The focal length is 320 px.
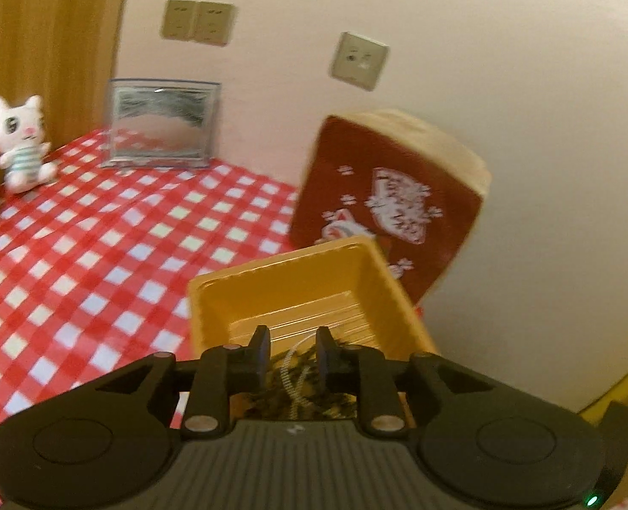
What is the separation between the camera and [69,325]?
0.28 meters

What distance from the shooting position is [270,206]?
1.878 ft

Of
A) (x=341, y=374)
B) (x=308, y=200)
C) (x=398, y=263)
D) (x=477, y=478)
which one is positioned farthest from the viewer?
(x=308, y=200)

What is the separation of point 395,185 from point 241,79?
38.9cm

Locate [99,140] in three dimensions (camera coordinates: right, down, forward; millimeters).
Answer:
(-486, -265, 571)

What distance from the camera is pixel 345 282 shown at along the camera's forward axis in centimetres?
38.8

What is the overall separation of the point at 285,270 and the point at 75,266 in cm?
28.6

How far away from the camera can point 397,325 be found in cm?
31.1

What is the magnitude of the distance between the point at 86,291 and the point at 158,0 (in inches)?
24.09

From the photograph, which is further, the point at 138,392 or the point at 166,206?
the point at 166,206

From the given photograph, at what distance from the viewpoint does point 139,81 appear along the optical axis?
1.499ft

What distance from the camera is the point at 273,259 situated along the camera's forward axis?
349mm

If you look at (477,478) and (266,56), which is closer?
(477,478)

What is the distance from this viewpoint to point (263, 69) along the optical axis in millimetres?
525

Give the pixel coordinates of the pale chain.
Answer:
[293, 377]

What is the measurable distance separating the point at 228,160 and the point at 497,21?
0.62 m

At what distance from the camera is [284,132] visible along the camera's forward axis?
1.944 feet

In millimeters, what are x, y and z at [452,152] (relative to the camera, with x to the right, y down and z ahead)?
(187, -136, 383)
